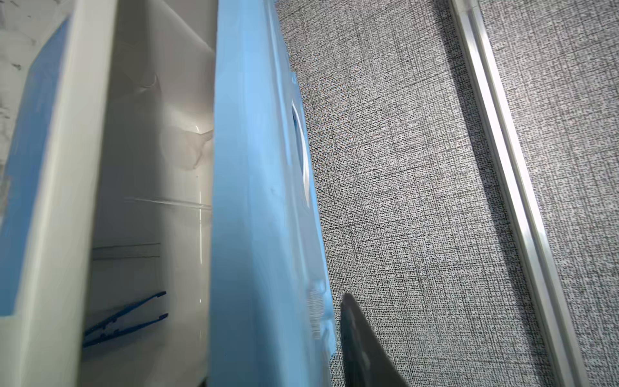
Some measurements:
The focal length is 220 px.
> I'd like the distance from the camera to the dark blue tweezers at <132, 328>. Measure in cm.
Depth: 22.1 centimeters.
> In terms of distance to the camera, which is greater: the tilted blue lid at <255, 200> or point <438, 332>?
The more distant is point <438, 332>.
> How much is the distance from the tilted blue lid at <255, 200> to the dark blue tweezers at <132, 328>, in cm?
About 26.2 centimeters.
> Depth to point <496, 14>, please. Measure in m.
Around 0.385 meters.
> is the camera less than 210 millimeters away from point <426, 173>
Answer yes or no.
No
